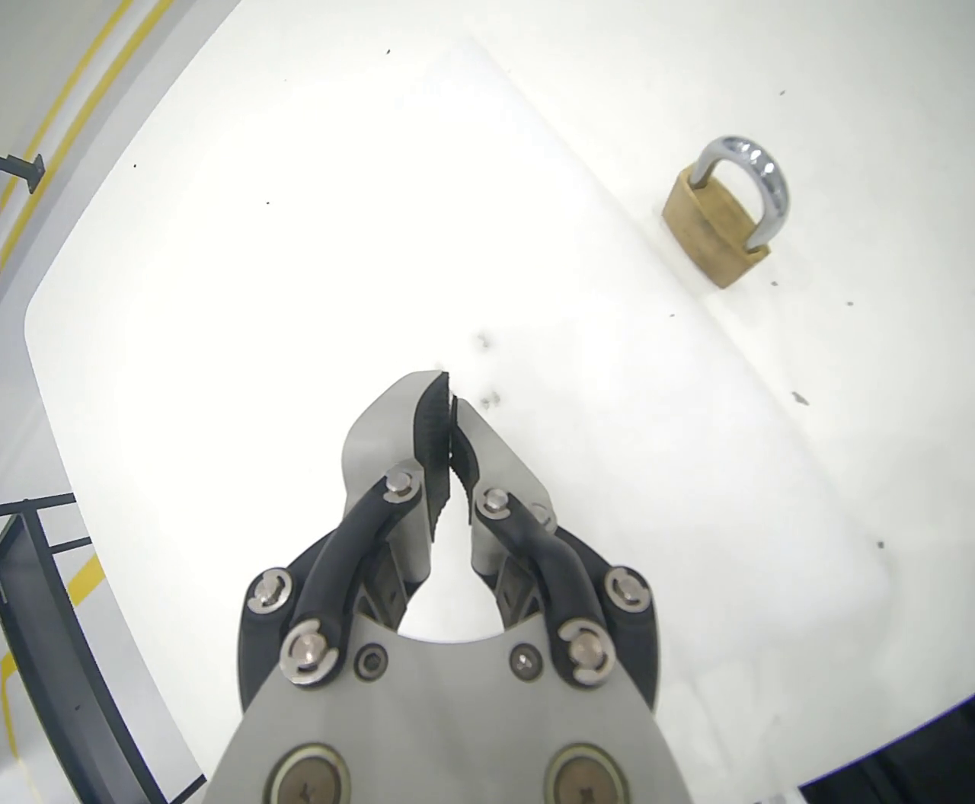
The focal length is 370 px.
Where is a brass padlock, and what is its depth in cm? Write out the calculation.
Location: (712, 227)
Edge pixels: (690, 165), (767, 245)
Apparent size = sqrt((767 - 690)^2 + (245 - 165)^2) = 111 px
Physical size: about 4.0 cm
Distance = focal length * physical size / apparent size = 370 * 4.0 / 111 = 13.3 cm
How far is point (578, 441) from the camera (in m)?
0.173
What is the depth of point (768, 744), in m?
0.151
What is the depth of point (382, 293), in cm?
20.7
